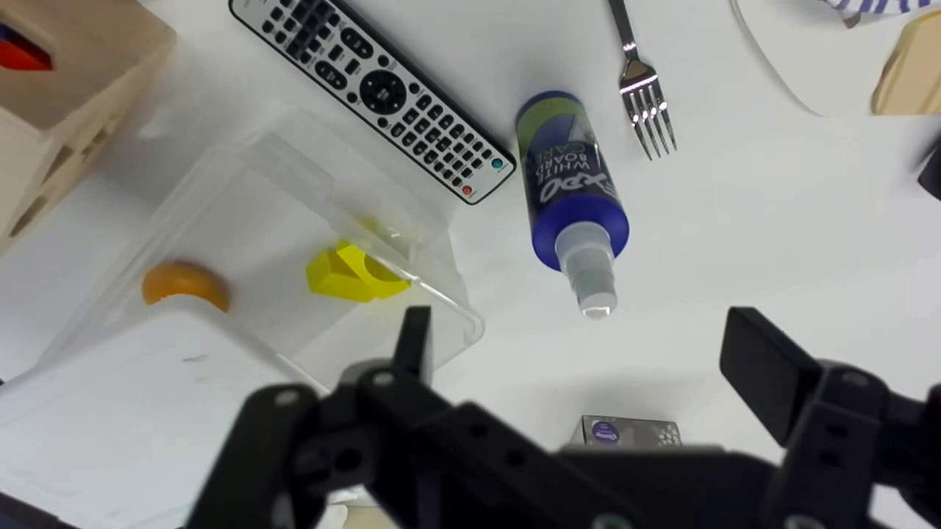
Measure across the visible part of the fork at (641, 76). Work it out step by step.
True span ≈ 2.4 cm
Opposite edges: (619, 83), (655, 72)
Apparent span = √((655 - 619)² + (83 - 72)²) = 38 px
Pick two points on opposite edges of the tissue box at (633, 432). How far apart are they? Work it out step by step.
True span ≈ 12.0 cm
Opposite edges: (575, 429), (679, 436)
Apparent span = √((679 - 575)² + (436 - 429)²) = 104 px
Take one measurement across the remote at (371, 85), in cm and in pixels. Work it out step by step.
True span ≈ 5.0 cm
Opposite edges: (351, 110), (399, 52)
Apparent span = √((399 - 351)² + (110 - 52)²) = 75 px
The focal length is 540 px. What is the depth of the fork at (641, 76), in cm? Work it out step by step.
Depth = focal length × true span / apparent span = 540 × 2.4 / 38 = 34.1 cm
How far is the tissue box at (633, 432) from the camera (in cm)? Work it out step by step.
Depth = focal length × true span / apparent span = 540 × 12.0 / 104 = 62.3 cm
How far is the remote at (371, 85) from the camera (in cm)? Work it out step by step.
Depth = focal length × true span / apparent span = 540 × 5.0 / 75 = 36.0 cm
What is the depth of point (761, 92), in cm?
37.9
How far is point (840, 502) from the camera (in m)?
0.07
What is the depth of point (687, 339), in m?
0.54
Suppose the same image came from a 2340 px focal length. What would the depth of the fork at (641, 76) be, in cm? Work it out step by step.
Depth = focal length × true span / apparent span = 2340 × 2.4 / 38 = 147.8 cm
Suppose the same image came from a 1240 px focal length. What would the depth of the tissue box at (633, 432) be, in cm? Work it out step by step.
Depth = focal length × true span / apparent span = 1240 × 12.0 / 104 = 143.1 cm
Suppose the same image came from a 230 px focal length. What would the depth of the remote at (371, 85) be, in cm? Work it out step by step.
Depth = focal length × true span / apparent span = 230 × 5.0 / 75 = 15.3 cm
